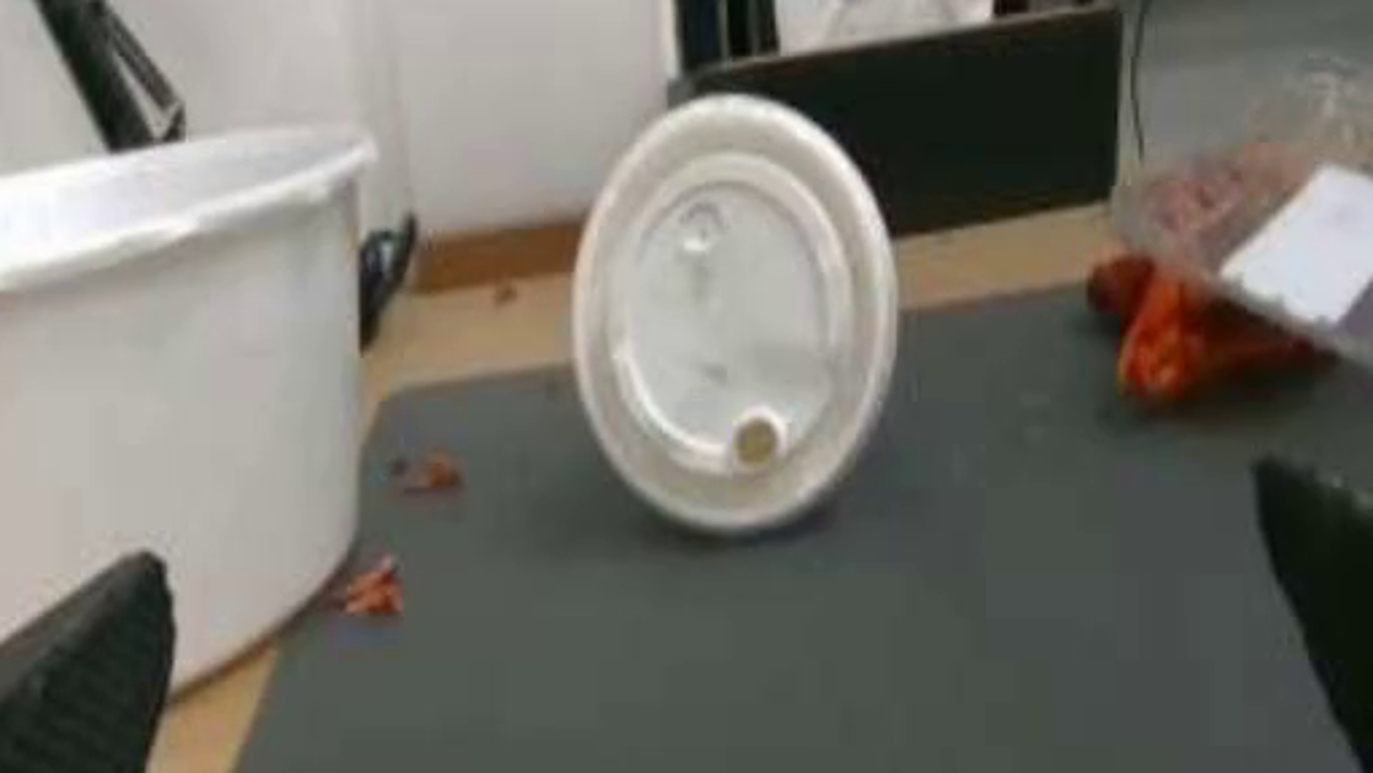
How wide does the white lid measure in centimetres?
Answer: 8.4 cm.
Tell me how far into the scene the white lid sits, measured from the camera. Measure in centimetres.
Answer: 34.3 cm.
